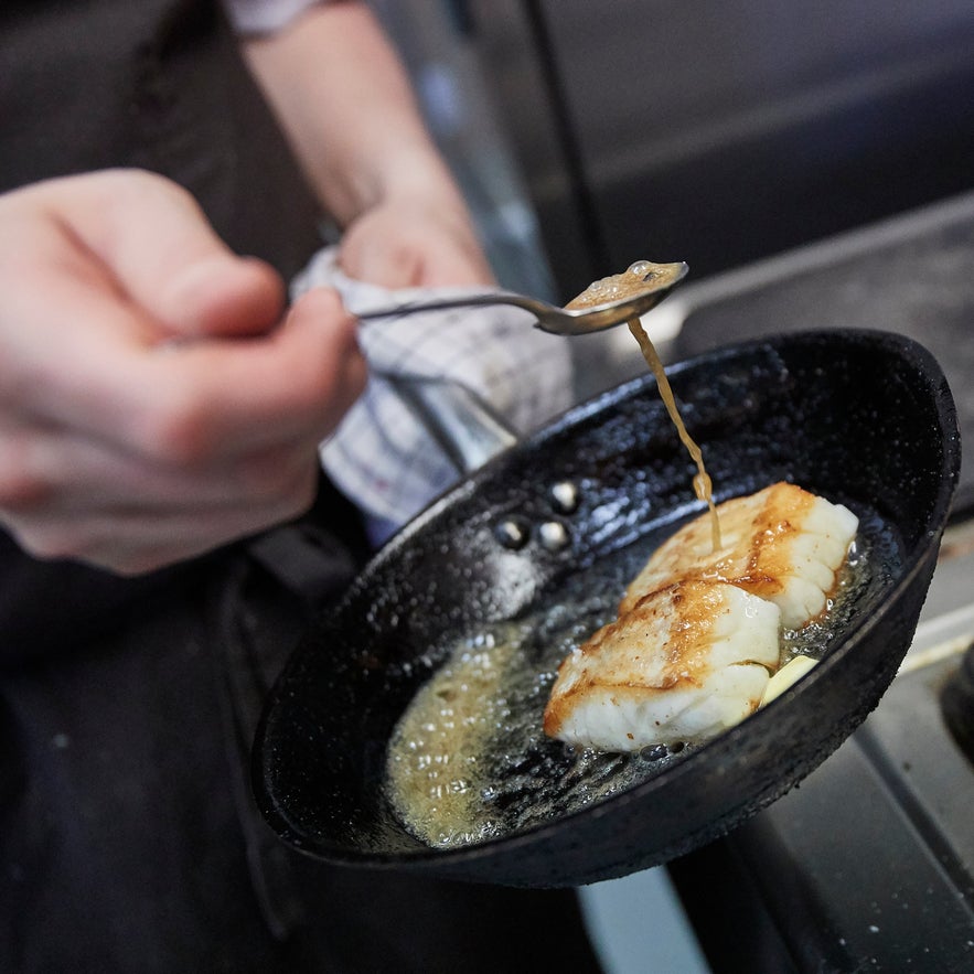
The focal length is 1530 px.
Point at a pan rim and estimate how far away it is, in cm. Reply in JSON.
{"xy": [727, 736], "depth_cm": 38.3}
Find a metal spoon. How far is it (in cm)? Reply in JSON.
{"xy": [578, 310], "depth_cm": 47.9}
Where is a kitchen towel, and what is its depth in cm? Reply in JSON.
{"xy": [430, 351], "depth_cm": 61.4}
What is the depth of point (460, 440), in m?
0.59
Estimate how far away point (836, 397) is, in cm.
52.1
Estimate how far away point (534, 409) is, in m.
0.65
